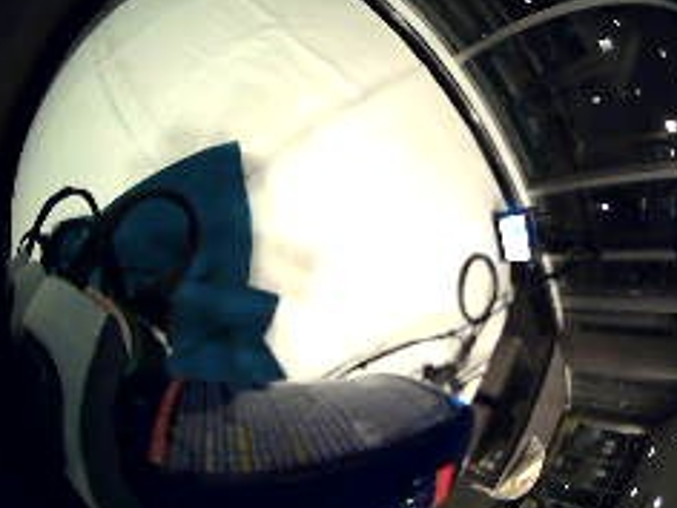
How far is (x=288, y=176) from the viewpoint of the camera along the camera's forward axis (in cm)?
28.7

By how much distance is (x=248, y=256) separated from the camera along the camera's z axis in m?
0.26

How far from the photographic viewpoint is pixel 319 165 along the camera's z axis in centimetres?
30.7

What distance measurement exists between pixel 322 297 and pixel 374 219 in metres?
0.14

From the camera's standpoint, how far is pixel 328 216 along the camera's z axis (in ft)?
1.03

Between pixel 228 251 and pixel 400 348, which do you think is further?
pixel 400 348

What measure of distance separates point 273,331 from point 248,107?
0.948ft

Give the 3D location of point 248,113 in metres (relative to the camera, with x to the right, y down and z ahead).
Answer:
(-0.125, -0.179, 0.258)

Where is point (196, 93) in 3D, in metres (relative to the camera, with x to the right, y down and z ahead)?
(-0.198, -0.204, 0.226)

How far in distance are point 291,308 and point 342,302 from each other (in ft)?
0.24

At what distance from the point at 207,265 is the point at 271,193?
11.3cm

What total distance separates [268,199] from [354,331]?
0.22 metres

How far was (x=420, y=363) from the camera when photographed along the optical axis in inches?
15.44

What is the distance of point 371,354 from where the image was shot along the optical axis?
0.35 m

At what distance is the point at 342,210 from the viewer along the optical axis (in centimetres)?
32.2

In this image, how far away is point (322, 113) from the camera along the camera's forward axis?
0.31 metres

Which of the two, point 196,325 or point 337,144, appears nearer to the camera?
point 196,325

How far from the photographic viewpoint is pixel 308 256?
0.30m

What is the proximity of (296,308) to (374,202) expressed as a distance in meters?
0.19

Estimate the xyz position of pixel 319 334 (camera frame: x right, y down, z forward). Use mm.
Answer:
(-27, 109, 310)

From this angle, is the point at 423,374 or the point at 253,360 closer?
the point at 253,360
